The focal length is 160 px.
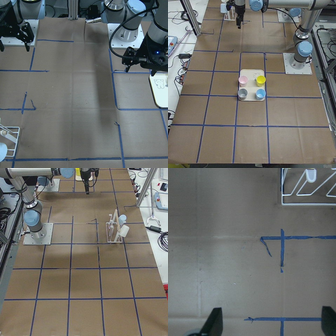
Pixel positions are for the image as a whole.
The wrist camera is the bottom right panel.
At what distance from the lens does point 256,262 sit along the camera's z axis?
1.577 feet

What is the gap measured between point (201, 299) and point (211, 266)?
0.333 ft

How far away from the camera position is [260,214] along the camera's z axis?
47.7cm

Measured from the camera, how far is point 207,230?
48.9cm

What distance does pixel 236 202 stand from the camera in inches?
18.94

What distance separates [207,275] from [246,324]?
187mm

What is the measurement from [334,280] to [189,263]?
0.43 m

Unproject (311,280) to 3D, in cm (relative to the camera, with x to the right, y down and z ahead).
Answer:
(17.3, 8.3, 47.0)

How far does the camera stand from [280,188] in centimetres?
47.1

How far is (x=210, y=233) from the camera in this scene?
48.8 cm

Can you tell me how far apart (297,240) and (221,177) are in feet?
0.95

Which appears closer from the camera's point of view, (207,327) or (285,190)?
(207,327)

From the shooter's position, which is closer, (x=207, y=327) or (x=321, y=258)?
(x=207, y=327)

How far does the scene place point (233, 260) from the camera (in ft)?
1.59

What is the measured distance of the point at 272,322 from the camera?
0.48 meters

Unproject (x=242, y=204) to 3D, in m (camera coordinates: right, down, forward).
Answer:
(-0.027, -0.139, 0.480)
